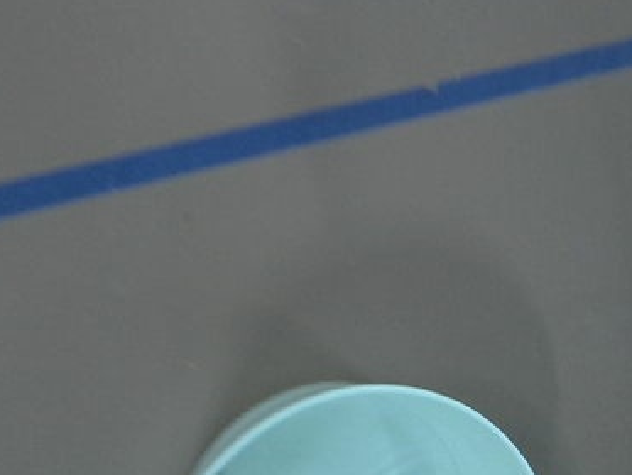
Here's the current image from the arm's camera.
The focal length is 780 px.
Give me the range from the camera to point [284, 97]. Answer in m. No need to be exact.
0.29 m
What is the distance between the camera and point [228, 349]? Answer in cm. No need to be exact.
29 cm
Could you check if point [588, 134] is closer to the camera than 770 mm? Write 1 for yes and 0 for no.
1
